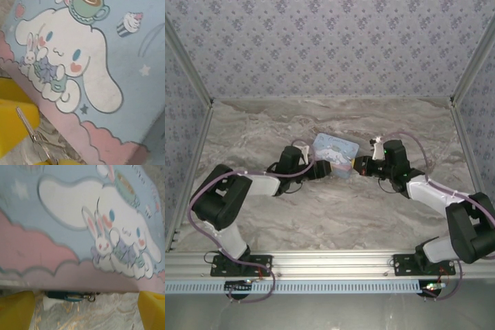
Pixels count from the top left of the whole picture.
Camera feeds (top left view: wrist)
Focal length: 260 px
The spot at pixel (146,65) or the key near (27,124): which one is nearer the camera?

The spot at pixel (146,65).

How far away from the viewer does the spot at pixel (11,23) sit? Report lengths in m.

0.234 meters.

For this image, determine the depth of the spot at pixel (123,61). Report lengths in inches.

5.7 inches.

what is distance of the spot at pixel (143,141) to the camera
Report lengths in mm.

129 millimeters.

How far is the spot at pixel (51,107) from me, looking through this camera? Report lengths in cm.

17.3 centimeters.

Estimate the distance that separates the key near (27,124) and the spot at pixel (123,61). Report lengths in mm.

73 millimeters.

